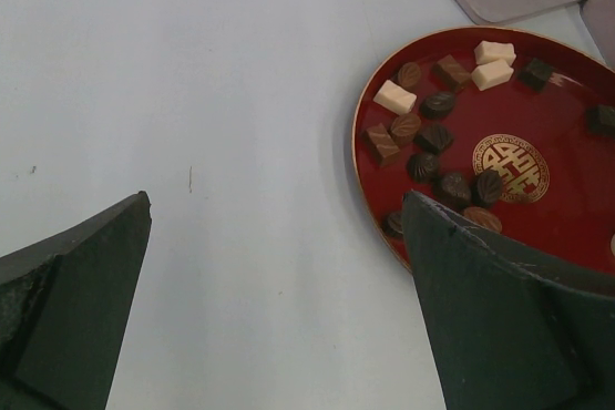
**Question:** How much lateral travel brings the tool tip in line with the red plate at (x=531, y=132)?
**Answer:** 244 mm to the right.

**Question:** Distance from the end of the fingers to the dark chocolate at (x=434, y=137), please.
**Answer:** 283 mm.

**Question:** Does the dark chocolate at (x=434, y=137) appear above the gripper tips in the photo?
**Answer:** Yes.

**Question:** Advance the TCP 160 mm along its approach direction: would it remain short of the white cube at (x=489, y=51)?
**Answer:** Yes.

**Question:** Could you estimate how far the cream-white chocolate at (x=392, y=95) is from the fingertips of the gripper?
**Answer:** 293 mm.

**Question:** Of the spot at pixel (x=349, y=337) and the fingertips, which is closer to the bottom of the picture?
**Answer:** The spot at pixel (x=349, y=337).

